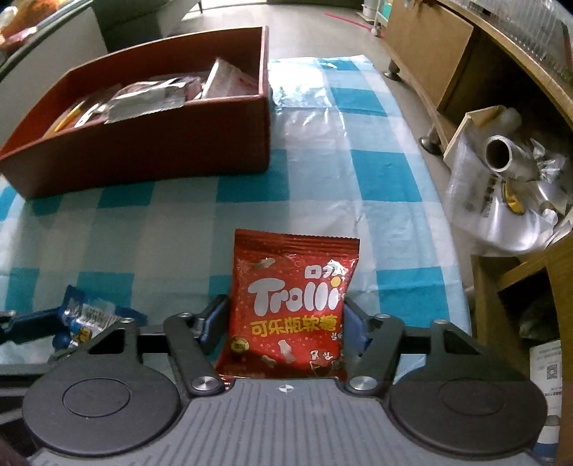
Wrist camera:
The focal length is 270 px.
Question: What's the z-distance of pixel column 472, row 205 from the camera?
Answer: 32.8 cm

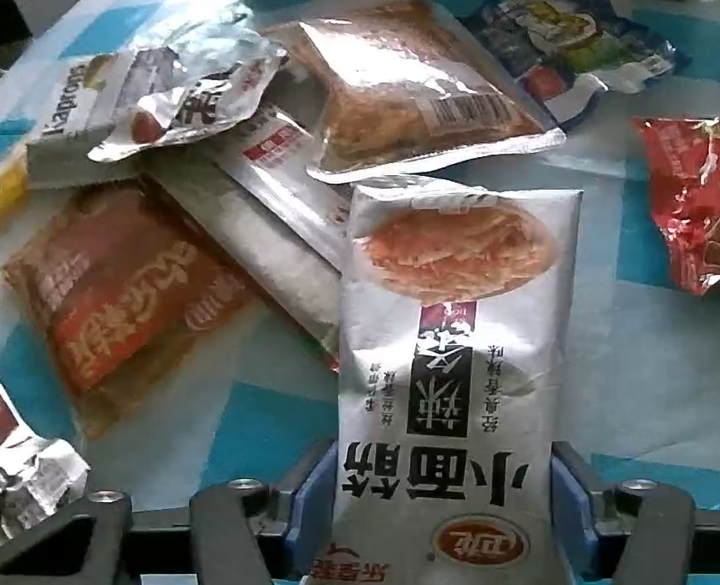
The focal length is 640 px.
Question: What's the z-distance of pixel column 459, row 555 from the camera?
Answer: 12.1 cm

